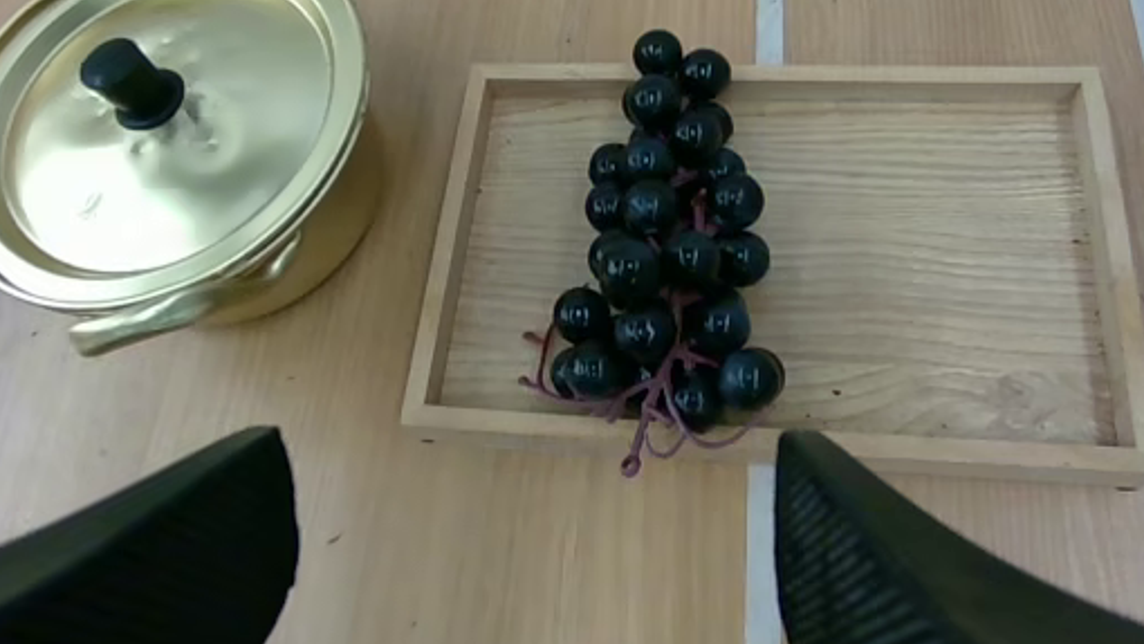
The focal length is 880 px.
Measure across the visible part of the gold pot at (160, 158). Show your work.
Physical size ≈ 16.8 cm
Edge pixels: (8, 24), (343, 257)
Apparent size = √((343 - 8)² + (257 - 24)²) = 408 px
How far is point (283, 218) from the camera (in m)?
0.304
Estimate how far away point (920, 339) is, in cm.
32.3
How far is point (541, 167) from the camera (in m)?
0.374
